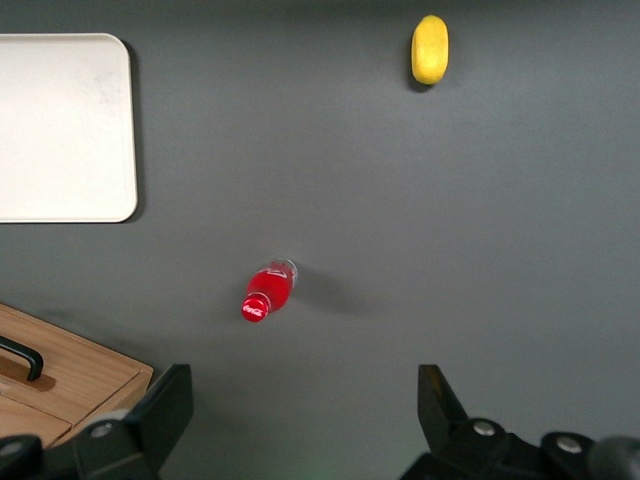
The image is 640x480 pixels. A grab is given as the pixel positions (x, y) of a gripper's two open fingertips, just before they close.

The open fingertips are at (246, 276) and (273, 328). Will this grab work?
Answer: Yes

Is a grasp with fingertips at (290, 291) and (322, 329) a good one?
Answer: No

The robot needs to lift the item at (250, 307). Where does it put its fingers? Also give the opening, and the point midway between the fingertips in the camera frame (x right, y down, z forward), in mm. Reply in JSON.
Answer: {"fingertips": [[248, 279], [281, 317]], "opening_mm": 58, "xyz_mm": [-68, 66, 438]}

